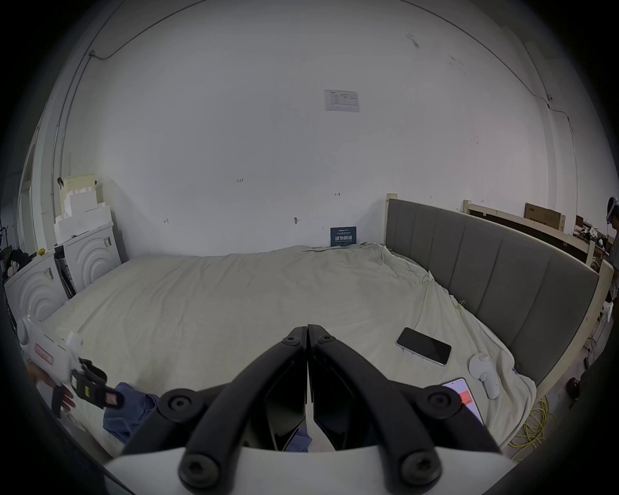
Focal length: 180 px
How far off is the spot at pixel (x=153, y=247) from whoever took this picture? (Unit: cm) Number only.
112.9
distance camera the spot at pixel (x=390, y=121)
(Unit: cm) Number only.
96.7
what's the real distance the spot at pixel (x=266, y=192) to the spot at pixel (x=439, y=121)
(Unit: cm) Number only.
142.6
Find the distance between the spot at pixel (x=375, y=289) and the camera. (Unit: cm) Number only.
63.9
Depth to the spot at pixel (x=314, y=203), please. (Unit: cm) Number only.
113.0
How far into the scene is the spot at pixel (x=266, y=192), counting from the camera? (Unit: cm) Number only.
108.5
